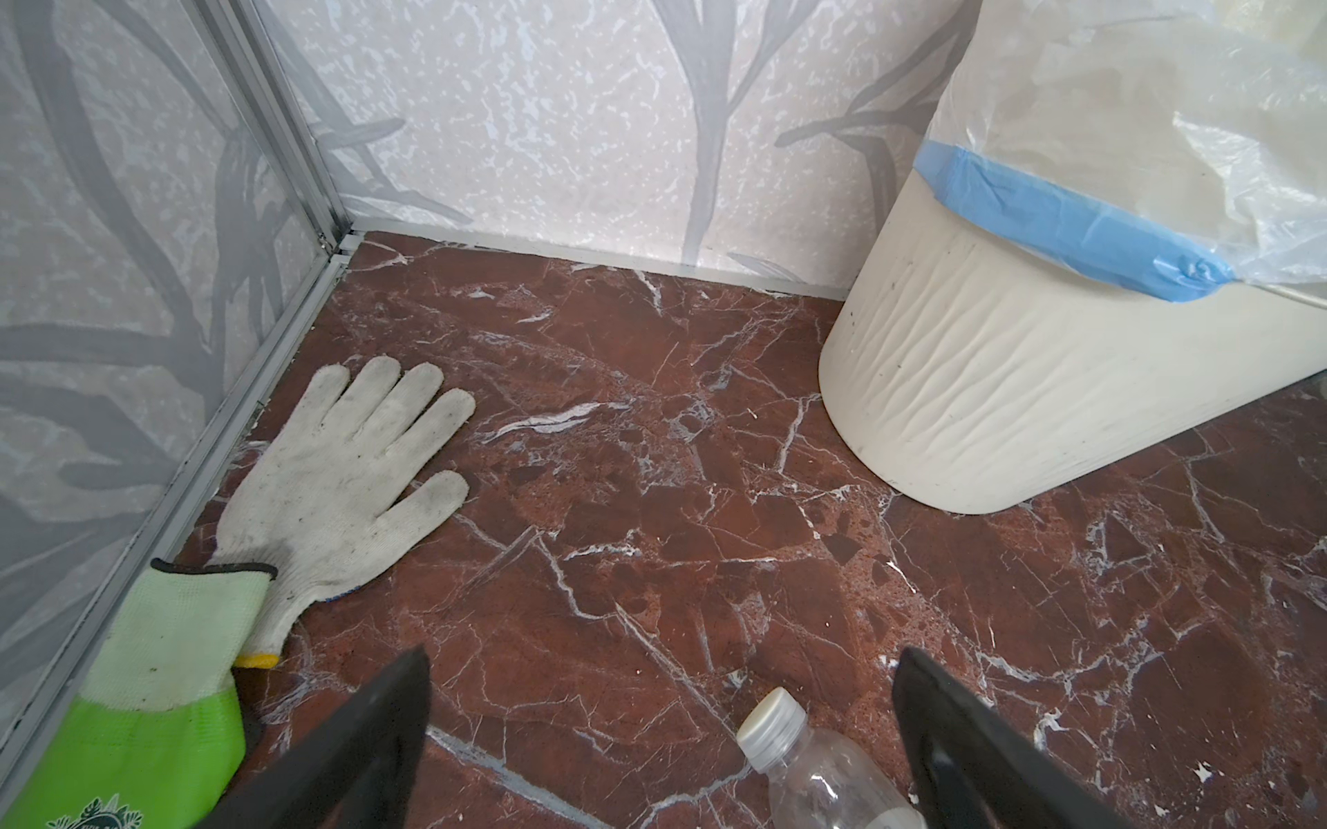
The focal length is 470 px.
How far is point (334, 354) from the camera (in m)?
0.39
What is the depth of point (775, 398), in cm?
43.6
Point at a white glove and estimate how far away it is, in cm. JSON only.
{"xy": [344, 467], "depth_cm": 33.6}
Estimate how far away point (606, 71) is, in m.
0.39
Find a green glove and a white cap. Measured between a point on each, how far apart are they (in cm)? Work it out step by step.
Green glove: at (144, 703), depth ≈ 24.6 cm
White cap: at (771, 720), depth ≈ 25.9 cm
Gap in the image plane ≈ 33.6 cm
Depth gap = 25.9 − 24.6 = 1.3 cm
Distance = √(gap in the image plane² + depth gap²) = √(33.6² + 1.3²) = 33.6 cm
